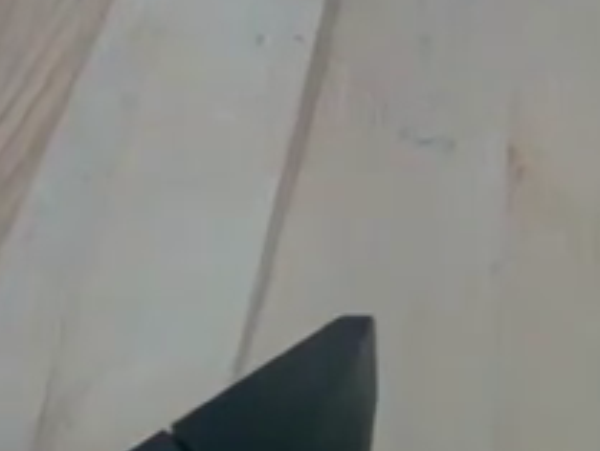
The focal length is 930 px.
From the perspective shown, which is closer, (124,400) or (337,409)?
(337,409)

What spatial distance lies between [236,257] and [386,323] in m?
0.029

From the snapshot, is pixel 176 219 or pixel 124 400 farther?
pixel 176 219

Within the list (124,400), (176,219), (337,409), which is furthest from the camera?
(176,219)

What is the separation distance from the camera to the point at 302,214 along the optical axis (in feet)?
0.584

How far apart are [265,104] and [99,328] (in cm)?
5.7

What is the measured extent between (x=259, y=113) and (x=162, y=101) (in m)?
0.019

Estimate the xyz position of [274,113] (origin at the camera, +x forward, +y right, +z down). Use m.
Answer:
(0.192, -0.004, -0.023)

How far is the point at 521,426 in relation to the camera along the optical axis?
0.153m

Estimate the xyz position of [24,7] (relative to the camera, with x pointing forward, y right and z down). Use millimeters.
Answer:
(209, -56, -46)

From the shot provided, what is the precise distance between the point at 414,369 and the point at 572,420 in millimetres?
28

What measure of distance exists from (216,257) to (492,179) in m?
0.056

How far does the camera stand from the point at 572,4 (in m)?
0.215

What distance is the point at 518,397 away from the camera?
0.156 metres

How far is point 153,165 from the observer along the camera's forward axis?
185 millimetres

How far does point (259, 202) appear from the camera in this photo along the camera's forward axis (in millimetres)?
180

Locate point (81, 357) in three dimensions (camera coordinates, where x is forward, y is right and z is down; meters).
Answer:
(0.161, -0.034, 0.021)

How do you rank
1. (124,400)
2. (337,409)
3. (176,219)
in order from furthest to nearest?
(176,219)
(124,400)
(337,409)

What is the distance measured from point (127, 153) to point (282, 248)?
0.036 metres

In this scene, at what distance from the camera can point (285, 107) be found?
0.194 metres

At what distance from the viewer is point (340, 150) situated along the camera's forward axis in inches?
7.37

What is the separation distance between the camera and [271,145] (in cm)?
18.8
